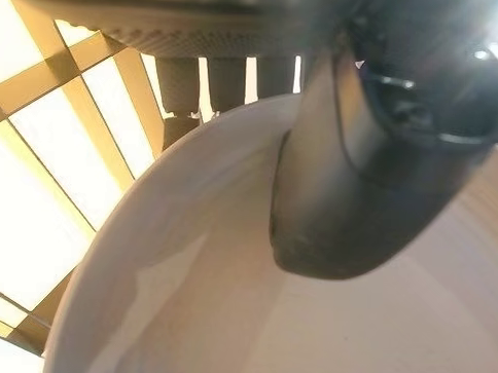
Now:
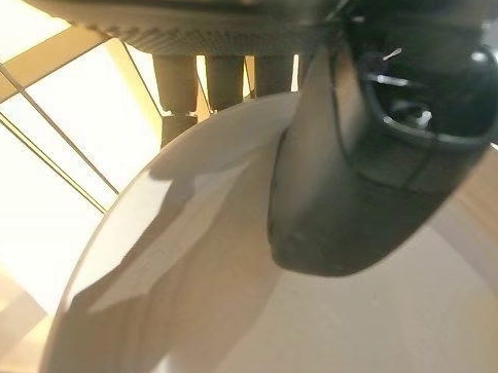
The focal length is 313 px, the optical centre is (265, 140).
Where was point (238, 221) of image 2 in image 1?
moved
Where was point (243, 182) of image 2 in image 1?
moved
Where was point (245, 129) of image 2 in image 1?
moved
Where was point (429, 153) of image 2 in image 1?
on the gripper
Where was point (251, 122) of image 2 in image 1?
moved
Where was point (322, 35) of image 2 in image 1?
on the gripper
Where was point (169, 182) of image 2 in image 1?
moved
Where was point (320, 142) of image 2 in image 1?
moved
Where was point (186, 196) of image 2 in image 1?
moved
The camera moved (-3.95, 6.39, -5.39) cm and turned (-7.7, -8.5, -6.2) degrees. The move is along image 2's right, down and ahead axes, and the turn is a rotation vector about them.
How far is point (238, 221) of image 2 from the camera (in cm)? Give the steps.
Match in image 1: it moved, so can't triangulate
Depth ≈ 10.3 cm
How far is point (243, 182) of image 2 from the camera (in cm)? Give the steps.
Match in image 1: it moved, so can't triangulate
Depth ≈ 10.0 cm
